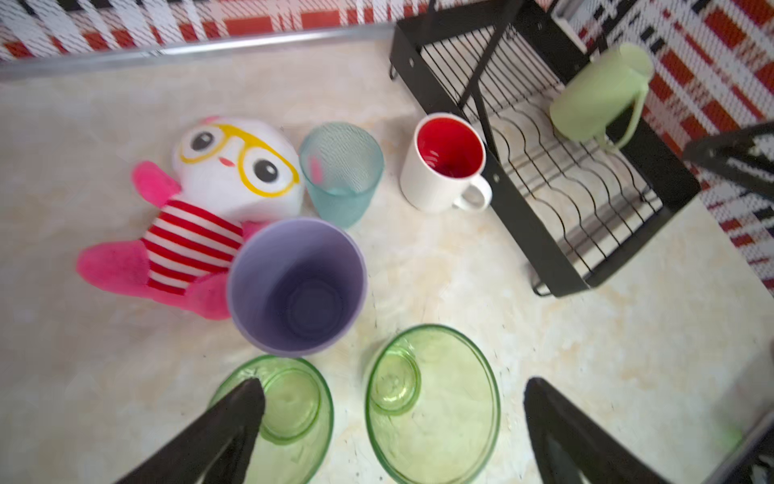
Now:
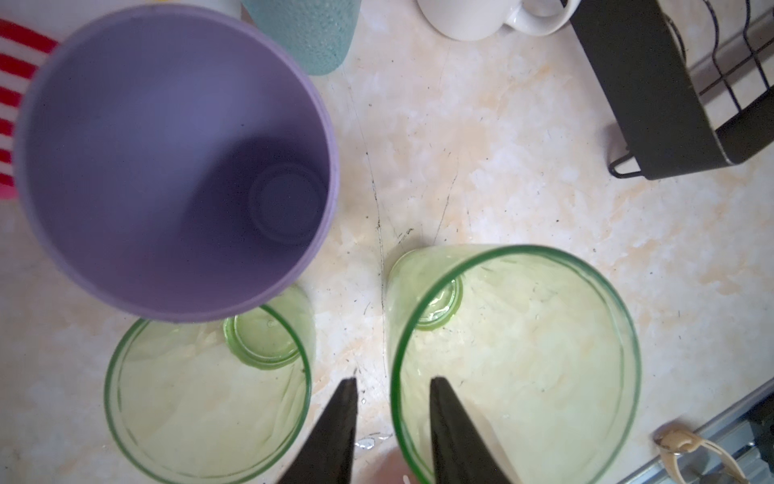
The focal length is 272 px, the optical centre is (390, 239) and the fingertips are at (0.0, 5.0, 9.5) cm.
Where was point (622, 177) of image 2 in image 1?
[543, 296]
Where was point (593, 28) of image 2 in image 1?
[501, 210]
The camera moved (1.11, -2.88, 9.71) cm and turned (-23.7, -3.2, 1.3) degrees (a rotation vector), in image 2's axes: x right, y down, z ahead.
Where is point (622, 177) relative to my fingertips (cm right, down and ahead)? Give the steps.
Match in image 1: (543, 296)
Lens distortion: small
Corrected for the turn = (543, 296) rotated by (23.7, 3.2, -1.3) degrees = (564, 178)
Shift in x = 564 - 622 = -58 px
Pixels from centre = 564 - 390 = 174 px
Depth = (focal length × move right - pixels from centre × move ahead) / shift = (272 × 1.11 - 174 × 9.71) / (-58) = (301.92 - 1689.54) / (-58) = -1387.62 / (-58) = 23.9 cm
Right of the camera ≈ 20.4 cm
Down from the camera ≈ -5.2 cm
Offset = (right, down, depth) - fingertips = (20.4, -5.2, 23.9) - (0.0, 5.0, 9.5) = (20.4, -10.2, 14.4) cm
Between the fingers? no
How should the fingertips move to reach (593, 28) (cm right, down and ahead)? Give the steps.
Match in image 1: (501, 210)
Lens distortion: small
Corrected for the turn = (501, 210) rotated by (23.7, 3.2, -1.3) degrees = (536, 77)
Shift in x = 536 - 593 = -57 px
Pixels from centre = 536 - 390 = 146 px
Depth = (focal length × move right - pixels from centre × move ahead) / shift = (272 × 1.11 - 146 × 9.71) / (-57) = (301.92 - 1417.66) / (-57) = -1115.74 / (-57) = 19.6 cm
Right of the camera ≈ 14.6 cm
Down from the camera ≈ -14.3 cm
Offset = (right, down, depth) - fingertips = (14.6, -14.3, 19.6) - (0.0, 5.0, 9.5) = (14.6, -19.3, 10.1) cm
Between the fingers? no
